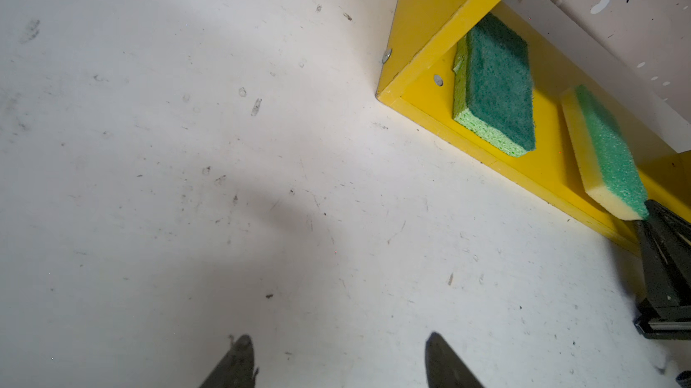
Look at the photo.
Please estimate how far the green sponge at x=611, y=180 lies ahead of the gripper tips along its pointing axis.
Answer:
14.9 cm
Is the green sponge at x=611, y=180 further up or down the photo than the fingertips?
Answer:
up
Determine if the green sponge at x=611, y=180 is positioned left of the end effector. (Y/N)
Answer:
N
